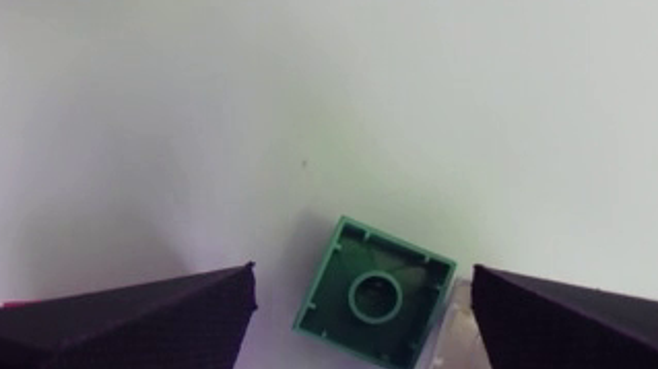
**What is the distance between the camera and the point at (102, 114)? Measure in m. Round it. Reply in plain English.**
It's 0.15m away.

**What is the distance between the camera and the point at (473, 106)? Measure in m. Round it. Reply in plain English.**
It's 0.14m away.

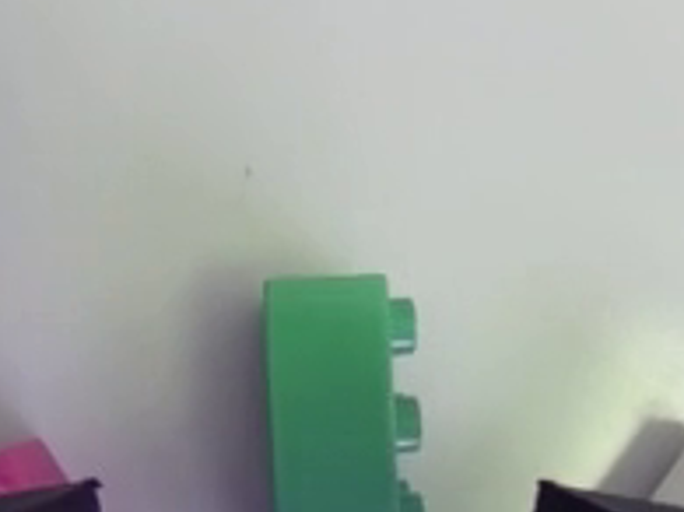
**What is the distance between the camera and the long green brick near (342, 468)? Measure in m. Round it. Reply in plain English.**
It's 0.12m away.

**What is the distance between the camera and the point at (103, 327)? Measure in m. Round it. Reply in plain English.**
It's 0.15m away.

